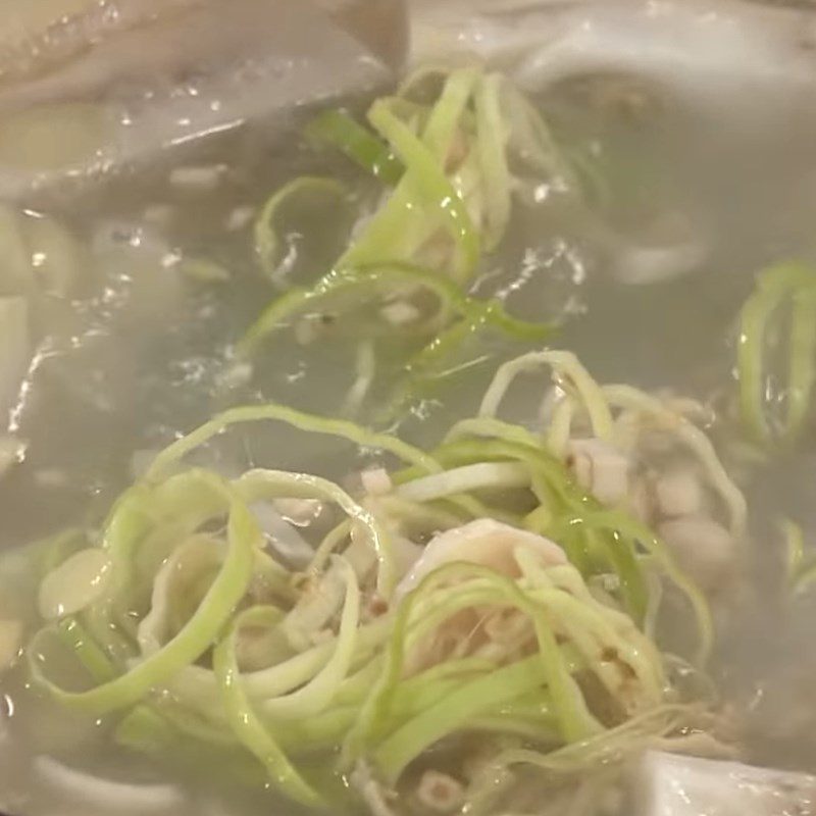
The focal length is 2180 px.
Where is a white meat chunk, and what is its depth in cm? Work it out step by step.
Location: (700, 548)
Endpoints: (670, 519), (727, 574)
Span in pixels = √((727 - 670)² + (574 - 519)²) = 79 px
Real span ≈ 1.6 cm
Distance from the camera = focal length × real span / span in pixels = 2180 × 1.6 / 79 = 44.2 cm
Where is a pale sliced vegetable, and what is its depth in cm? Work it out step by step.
Location: (74, 583)
Endpoints: (40, 613), (108, 555)
Span in pixels = √((108 - 40)² + (613 - 555)²) = 89 px
Real span ≈ 1.8 cm
Distance from the camera = focal length × real span / span in pixels = 2180 × 1.8 / 89 = 44.1 cm
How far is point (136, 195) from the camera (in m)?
0.523
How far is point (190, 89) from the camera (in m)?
0.540
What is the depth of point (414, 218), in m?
0.489
